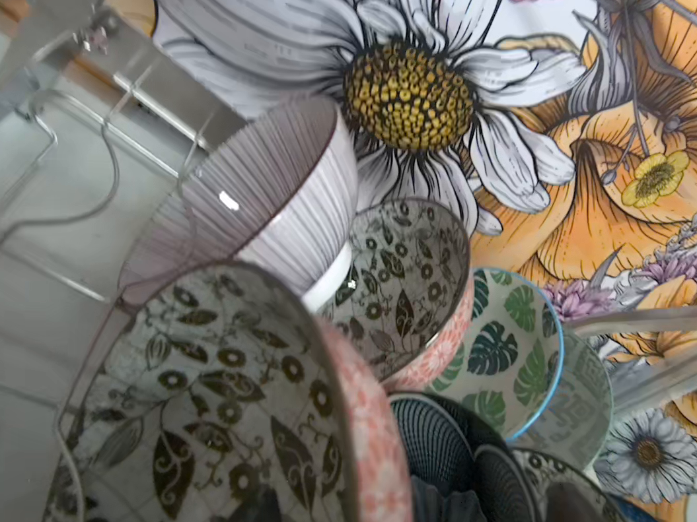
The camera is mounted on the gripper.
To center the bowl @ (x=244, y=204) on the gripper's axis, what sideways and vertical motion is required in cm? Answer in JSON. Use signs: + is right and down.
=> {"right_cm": -8.5, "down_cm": -0.7}
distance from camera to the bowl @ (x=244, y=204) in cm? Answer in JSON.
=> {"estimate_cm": 22.8}
